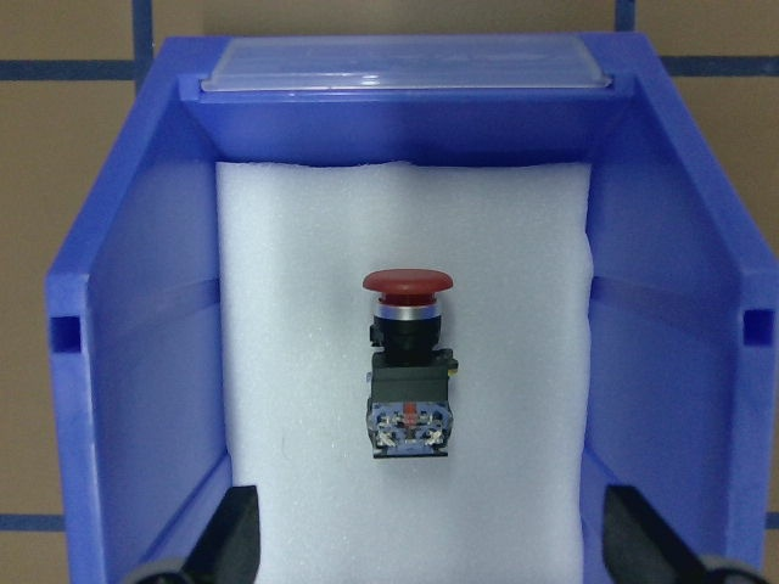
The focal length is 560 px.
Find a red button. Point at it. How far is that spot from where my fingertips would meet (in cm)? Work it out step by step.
Where the fingertips would meet: at (436, 496), depth ≈ 16.0 cm
Red button: at (407, 286), depth ≈ 22.8 cm
Ahead = object depth − fingertip depth = 22.8 − 16.0 = 6.8 cm
Right of the fingertips ≈ -0.7 cm
Down from the fingertips ≈ -6.1 cm
Straight-line distance = √(ahead² + right² + down²) = √(6.8² + (-0.7)² + (-6.1)²) = 9.2 cm
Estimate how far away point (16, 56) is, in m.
0.279
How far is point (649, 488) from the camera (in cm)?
20.9
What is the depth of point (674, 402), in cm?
18.9
